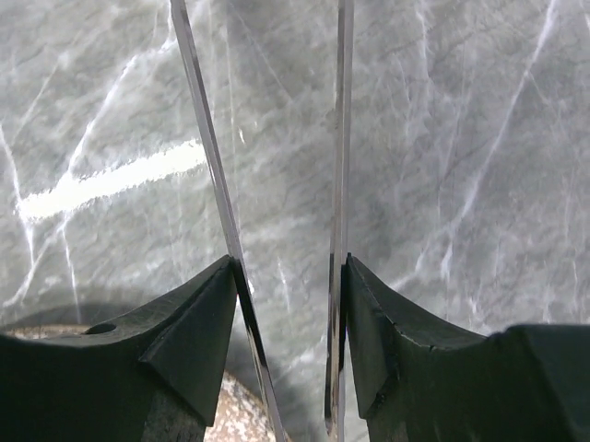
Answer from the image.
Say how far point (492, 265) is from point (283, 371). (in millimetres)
I get 142 mm.

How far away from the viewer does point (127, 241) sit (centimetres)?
Point (127, 241) sits about 20.3 cm away.

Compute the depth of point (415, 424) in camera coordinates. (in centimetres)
Depth: 6.2 cm.

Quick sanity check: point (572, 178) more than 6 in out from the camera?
Yes

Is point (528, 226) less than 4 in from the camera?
No

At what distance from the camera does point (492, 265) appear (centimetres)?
21.3 cm or so.

